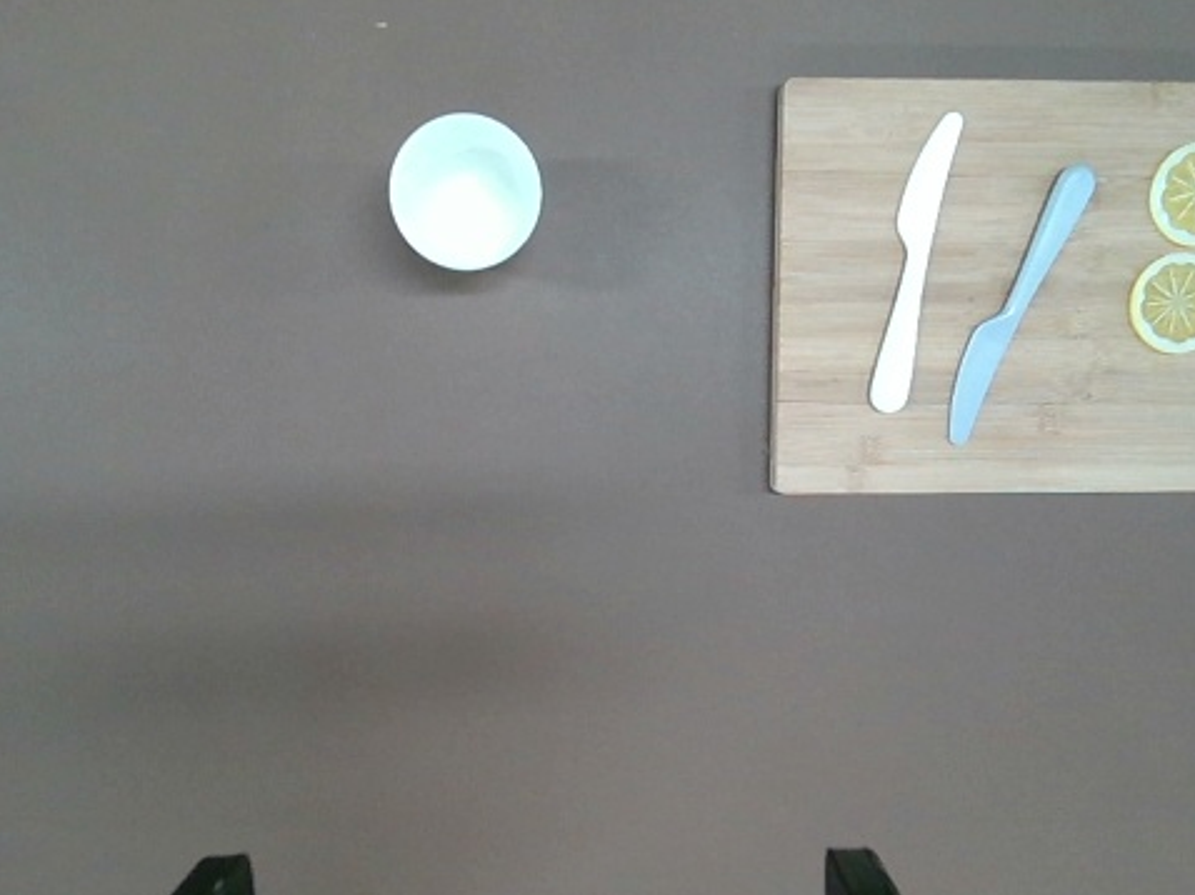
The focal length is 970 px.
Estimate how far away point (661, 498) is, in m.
0.59
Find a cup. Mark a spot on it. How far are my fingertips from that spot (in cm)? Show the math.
Where the fingertips would meet: pixel (539, 868), depth ~ 16.4 cm
Cup: pixel (466, 181), depth ~ 51.4 cm
Ahead = object depth - fingertip depth = 51.4 - 16.4 = 35.0 cm
Right of the fingertips ~ -6.2 cm
Down from the fingertips ~ -23.8 cm
Total distance = sqrt(ahead**2 + right**2 + down**2) = sqrt(35.0**2 + (-6.2)**2 + (-23.8)**2) = 42.8 cm
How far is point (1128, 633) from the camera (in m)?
0.61
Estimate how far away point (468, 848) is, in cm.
61.7
